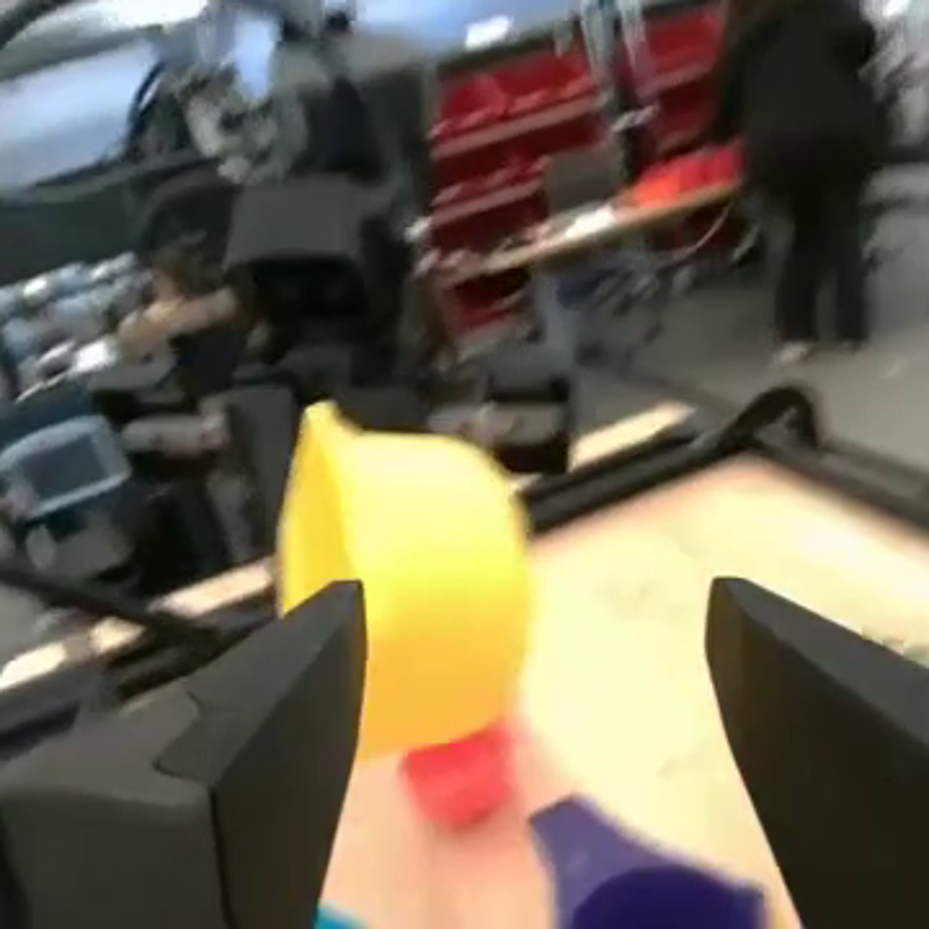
> Based on this wrist cam shot, is the cup at (x=396, y=592) left of where the TCP is now? (Y/N)
Y
> How far must the jaws travel forward to reach the level of the cup at (x=396, y=592)?
Approx. 4.4 cm
